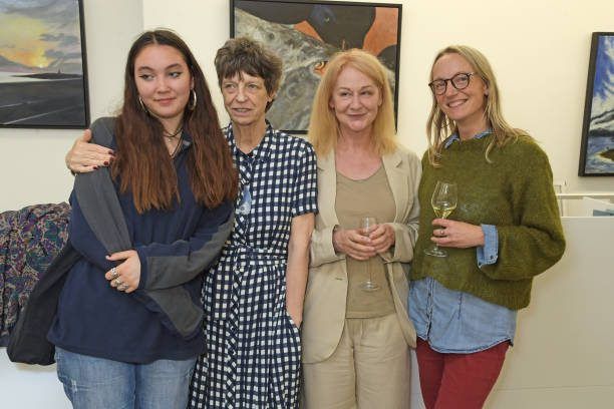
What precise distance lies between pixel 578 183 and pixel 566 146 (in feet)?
0.96

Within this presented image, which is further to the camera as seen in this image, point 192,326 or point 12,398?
point 12,398

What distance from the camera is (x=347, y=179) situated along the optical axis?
1.70 m

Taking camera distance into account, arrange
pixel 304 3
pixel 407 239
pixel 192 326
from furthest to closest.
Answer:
pixel 304 3, pixel 407 239, pixel 192 326

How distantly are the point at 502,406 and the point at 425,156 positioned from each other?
119cm

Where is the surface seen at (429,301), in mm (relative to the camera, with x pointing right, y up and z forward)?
(422, -332, 1664)

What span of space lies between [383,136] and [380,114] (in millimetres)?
81

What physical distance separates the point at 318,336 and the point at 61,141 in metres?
2.51

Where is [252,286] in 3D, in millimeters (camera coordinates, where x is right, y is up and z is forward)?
(-180, -269, 1595)

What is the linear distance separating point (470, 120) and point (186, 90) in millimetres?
913

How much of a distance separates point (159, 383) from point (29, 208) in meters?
1.08

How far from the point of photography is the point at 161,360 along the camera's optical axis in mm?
1413

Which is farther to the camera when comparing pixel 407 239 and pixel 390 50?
pixel 390 50

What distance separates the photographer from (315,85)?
3232 mm

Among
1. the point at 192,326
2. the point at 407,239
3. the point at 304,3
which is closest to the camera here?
the point at 192,326

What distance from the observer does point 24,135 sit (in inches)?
128

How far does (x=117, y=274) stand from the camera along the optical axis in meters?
1.31

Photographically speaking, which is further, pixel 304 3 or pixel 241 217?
pixel 304 3

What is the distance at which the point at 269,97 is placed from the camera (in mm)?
1633

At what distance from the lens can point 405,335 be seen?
5.54ft

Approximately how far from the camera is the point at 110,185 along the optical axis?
133 cm

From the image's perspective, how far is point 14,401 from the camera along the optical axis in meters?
1.96

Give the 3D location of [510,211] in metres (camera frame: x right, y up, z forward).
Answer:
(0.64, -0.02, 1.53)
